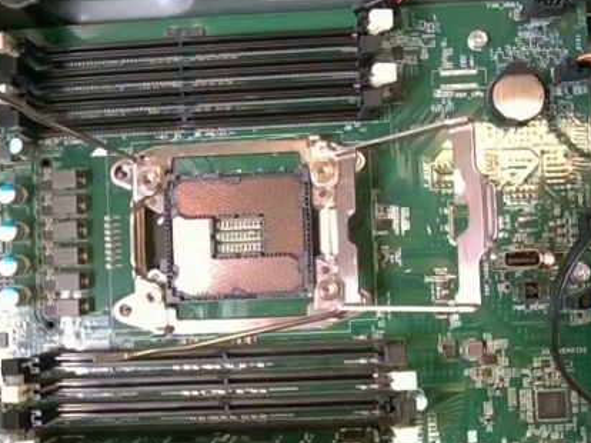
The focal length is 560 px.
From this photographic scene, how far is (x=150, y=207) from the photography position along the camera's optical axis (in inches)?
9.08

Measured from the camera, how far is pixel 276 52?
0.23 m

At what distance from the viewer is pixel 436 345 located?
0.22 metres

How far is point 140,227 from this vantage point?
0.754ft

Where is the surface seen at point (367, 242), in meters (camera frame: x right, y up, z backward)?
(0.029, -0.009, -0.225)

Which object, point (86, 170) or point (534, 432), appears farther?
point (86, 170)

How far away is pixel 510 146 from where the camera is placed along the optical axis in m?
0.23

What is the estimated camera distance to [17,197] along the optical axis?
23.0 cm

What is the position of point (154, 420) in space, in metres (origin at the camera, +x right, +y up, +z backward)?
(-0.057, -0.080, -0.221)

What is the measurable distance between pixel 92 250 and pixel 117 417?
6.9cm

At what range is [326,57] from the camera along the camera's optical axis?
230 mm

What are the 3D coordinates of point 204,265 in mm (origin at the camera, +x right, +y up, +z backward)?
(-36, -18, -226)

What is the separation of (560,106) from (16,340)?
0.791 feet

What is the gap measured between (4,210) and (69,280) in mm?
43

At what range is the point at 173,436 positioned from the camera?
21.1 centimetres

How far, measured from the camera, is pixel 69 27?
244 mm

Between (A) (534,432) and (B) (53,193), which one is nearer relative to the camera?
(A) (534,432)

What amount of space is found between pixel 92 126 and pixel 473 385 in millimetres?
185

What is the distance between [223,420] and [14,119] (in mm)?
141

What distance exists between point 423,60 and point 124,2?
12.2 centimetres
